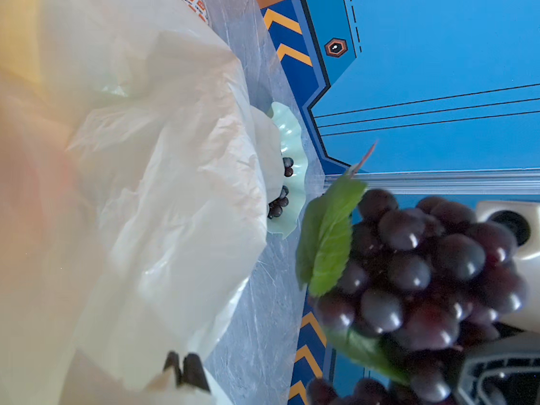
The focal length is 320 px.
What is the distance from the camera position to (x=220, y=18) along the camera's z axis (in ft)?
1.703

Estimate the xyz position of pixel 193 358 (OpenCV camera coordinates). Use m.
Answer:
(-0.025, 0.047, 0.102)

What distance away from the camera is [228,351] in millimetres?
560

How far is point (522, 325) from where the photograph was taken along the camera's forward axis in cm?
24.6

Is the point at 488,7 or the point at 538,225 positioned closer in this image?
the point at 538,225

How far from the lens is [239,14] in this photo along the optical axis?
0.579 m

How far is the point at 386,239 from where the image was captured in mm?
173

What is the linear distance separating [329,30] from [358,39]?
0.059 metres

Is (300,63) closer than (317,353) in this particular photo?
Yes

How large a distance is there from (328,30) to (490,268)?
0.652 metres

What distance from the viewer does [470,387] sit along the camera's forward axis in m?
0.182

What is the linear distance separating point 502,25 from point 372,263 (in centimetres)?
68.2

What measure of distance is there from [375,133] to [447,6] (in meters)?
0.328

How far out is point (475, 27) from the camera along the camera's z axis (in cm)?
68.4

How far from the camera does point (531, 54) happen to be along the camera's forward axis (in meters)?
0.717

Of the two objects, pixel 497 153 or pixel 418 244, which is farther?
pixel 497 153

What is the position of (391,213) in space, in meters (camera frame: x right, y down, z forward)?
(0.055, 0.004, 0.177)

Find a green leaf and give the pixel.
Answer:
[327, 235]
